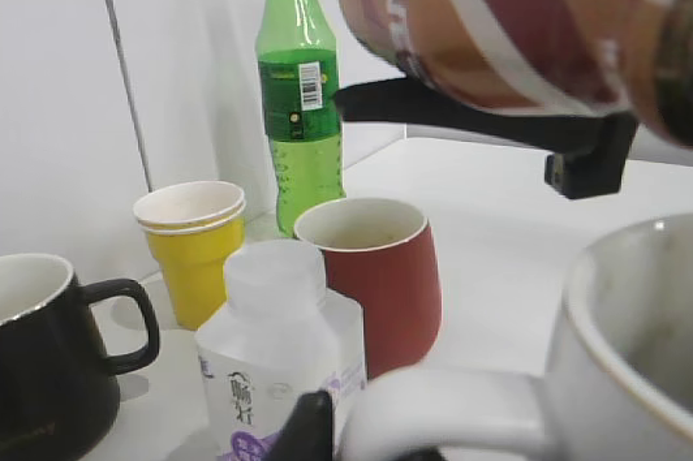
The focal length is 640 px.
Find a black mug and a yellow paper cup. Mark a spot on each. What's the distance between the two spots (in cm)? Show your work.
Black mug: pixel (11, 361), depth: about 29.6 cm
Yellow paper cup: pixel (196, 242), depth: about 40.0 cm
Offset in the image plane: about 8.5 cm
Depth offset = 40.0 - 29.6 = 10.4 cm
Straight-line distance = sqrt(offset in the image plane^2 + depth offset^2) = sqrt(8.5^2 + 10.4^2) = 13.4 cm
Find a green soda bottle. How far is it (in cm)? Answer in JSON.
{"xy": [301, 100], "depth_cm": 47.4}
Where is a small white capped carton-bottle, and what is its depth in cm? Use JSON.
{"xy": [276, 356], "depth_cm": 23.7}
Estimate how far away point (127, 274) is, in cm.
49.9
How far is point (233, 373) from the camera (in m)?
0.244
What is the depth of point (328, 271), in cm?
33.8
